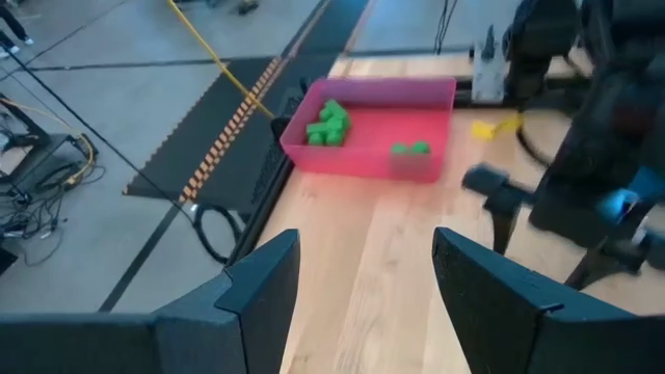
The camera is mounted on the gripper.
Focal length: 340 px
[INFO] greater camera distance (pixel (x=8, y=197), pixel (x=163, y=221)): pixel (x=8, y=197)
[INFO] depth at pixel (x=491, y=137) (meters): 0.53
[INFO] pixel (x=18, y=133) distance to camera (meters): 2.35
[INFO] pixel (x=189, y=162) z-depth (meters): 2.06
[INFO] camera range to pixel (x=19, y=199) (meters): 2.08
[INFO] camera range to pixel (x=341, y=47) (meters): 2.57
